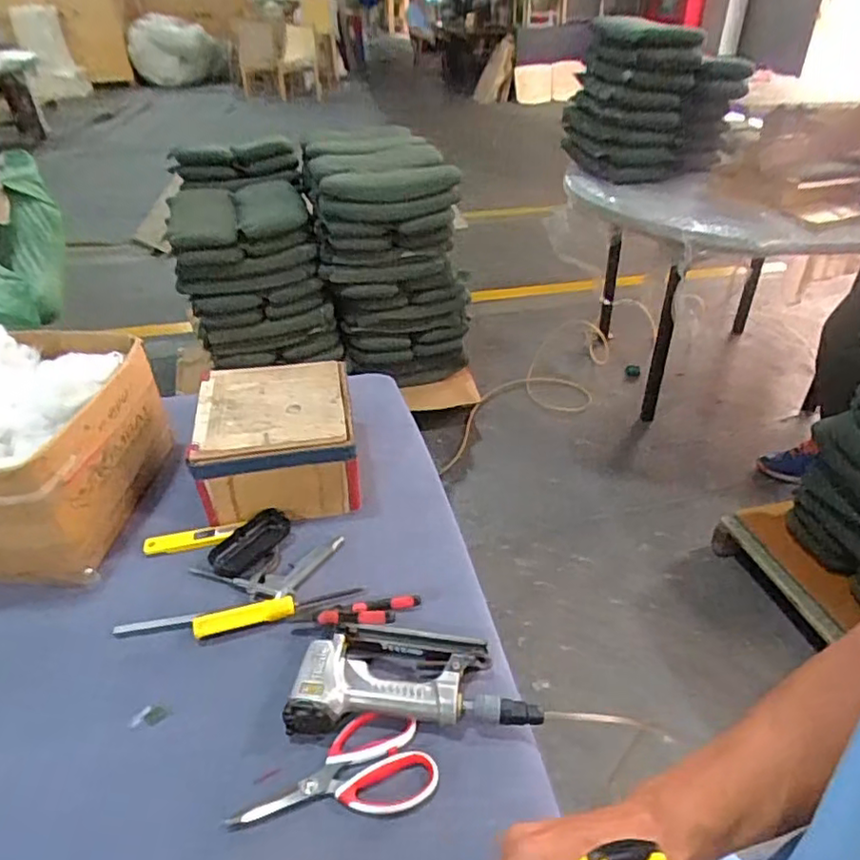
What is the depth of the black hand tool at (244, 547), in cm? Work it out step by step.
Opposite edges: (212, 572), (288, 518)
Actual span across the line of sight ≈ 12.5 cm
Span in pixels = √((288 - 212)² + (572 - 518)²) = 93 px
Focal length ≈ 620 px
Depth = focal length · actual span / span in pixels = 620 · 12.5 / 93 = 83.3 cm
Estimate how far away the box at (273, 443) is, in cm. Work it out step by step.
Opposite edges: (185, 455), (357, 455)
Actual span across the line of sight ≈ 25.1 cm
Span in pixels = 357 - 185 = 172 px
Depth = focal length · actual span / span in pixels = 620 · 25.1 / 172 = 90.5 cm
